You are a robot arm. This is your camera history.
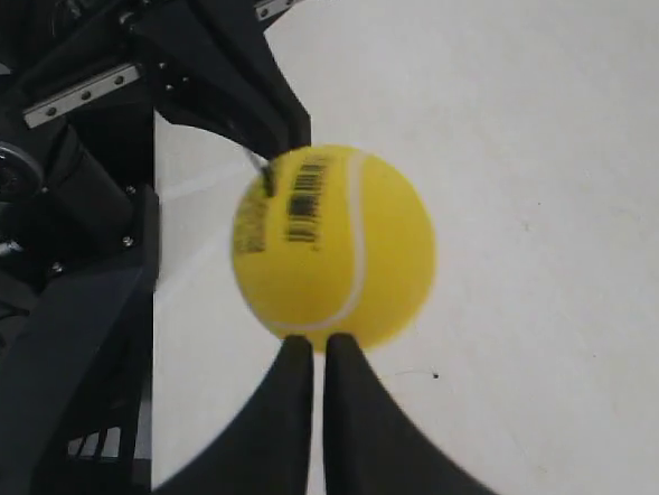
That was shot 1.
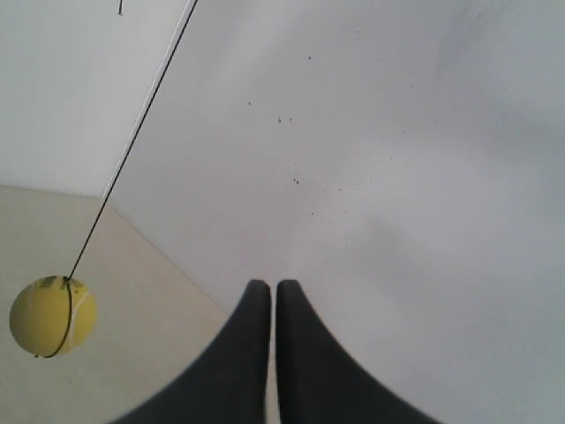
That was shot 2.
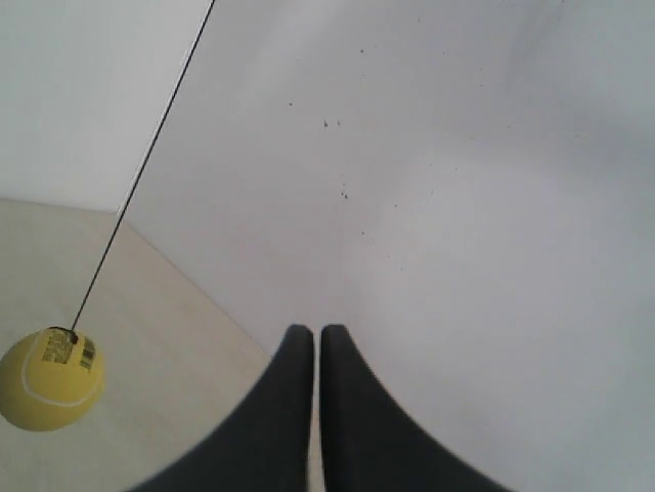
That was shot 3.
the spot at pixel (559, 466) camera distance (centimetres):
65
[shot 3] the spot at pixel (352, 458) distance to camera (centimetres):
7
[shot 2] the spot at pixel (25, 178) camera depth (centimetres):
97
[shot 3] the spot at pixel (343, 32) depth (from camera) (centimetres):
86
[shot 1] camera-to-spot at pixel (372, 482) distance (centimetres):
7
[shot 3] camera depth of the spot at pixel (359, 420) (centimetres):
8
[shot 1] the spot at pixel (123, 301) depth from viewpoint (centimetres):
50
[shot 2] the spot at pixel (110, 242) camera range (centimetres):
99
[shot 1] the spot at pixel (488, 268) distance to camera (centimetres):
42
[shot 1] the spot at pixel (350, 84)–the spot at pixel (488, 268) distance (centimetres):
30
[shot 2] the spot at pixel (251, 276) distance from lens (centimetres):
89
